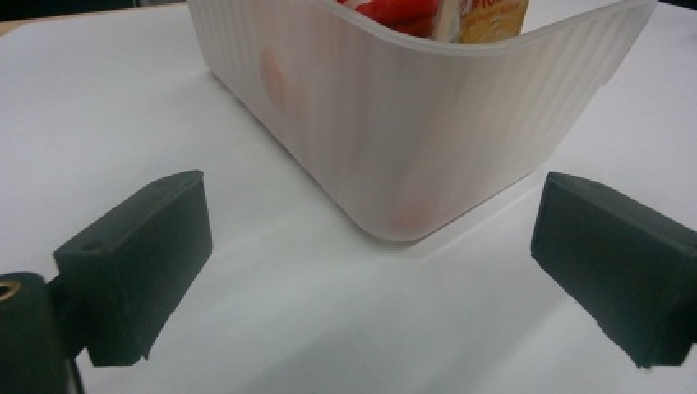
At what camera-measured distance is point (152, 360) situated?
0.12 metres

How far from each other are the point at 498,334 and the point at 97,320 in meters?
0.12

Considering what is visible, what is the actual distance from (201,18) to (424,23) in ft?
0.46

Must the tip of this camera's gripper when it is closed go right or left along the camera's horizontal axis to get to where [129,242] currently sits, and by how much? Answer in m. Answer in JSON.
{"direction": "left", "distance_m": 0.044}

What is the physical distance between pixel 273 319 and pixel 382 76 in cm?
9.1

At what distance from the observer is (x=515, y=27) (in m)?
0.19

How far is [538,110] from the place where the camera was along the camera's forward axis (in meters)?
0.13

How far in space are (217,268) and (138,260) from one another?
80 mm

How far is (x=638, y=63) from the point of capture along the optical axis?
13.13 inches

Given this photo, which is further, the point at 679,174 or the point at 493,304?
the point at 679,174

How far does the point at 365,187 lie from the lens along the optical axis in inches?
5.22

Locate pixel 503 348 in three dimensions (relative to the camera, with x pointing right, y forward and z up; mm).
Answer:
(55, 126, -54)

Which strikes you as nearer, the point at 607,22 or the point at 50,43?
the point at 607,22

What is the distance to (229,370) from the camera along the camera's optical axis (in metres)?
0.12

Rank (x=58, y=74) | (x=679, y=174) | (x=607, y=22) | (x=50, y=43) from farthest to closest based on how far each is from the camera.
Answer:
1. (x=50, y=43)
2. (x=58, y=74)
3. (x=679, y=174)
4. (x=607, y=22)

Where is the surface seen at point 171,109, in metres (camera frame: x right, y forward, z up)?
(-0.113, 0.226, 0.056)

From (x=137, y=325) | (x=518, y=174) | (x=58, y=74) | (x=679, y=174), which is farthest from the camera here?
(x=58, y=74)

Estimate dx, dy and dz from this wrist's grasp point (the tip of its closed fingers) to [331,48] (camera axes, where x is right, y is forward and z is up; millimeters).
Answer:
(-10, 1, 41)

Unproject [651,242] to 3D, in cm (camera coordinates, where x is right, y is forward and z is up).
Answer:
(5.5, 6.5, -0.8)

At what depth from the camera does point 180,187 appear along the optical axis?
3.17 inches

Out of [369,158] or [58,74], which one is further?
[58,74]

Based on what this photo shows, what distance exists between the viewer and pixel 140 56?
0.909 ft

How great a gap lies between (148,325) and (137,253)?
0.01 m

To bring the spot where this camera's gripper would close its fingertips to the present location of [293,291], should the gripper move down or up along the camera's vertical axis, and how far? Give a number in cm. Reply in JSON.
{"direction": "down", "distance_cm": 4.1}

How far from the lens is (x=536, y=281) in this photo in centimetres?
14.8

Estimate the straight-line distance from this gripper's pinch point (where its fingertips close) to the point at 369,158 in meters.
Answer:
0.01

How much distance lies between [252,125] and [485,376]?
0.581ft
